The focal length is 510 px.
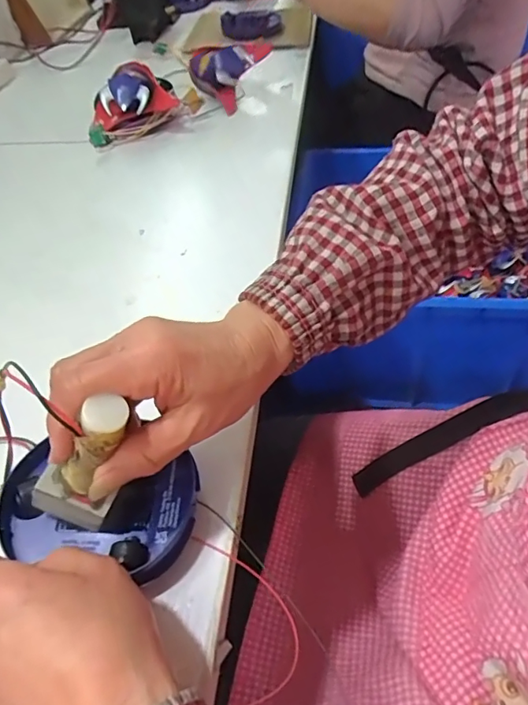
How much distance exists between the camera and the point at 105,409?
0.233m

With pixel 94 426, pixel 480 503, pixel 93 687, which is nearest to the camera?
pixel 93 687

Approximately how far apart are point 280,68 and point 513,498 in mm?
693

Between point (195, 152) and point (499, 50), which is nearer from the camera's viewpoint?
point (195, 152)

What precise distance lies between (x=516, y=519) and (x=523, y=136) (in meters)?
0.252

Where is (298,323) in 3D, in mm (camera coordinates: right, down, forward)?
(19, -16, 285)

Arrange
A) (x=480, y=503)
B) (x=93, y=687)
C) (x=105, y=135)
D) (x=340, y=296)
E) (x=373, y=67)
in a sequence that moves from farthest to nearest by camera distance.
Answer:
1. (x=373, y=67)
2. (x=105, y=135)
3. (x=480, y=503)
4. (x=340, y=296)
5. (x=93, y=687)

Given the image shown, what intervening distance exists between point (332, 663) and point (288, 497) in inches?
6.52

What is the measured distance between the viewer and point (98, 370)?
237 millimetres

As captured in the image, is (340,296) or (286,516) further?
(286,516)

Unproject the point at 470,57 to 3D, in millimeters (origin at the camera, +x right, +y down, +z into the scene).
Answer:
(350, -500, 866)

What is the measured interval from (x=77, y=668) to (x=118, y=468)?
85 millimetres

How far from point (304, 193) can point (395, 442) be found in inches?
19.03

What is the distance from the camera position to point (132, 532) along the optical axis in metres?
0.290

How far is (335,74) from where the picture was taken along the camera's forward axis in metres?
1.027

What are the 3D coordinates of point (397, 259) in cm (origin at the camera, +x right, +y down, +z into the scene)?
(7.9, -5.5, 30.0)

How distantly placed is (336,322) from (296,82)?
607 mm

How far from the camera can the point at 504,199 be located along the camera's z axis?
0.313 m

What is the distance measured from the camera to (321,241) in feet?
0.998

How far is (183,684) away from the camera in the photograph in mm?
254

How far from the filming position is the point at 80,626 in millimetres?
198

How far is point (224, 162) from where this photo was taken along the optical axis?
68.3 cm

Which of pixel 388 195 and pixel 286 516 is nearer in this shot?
pixel 388 195
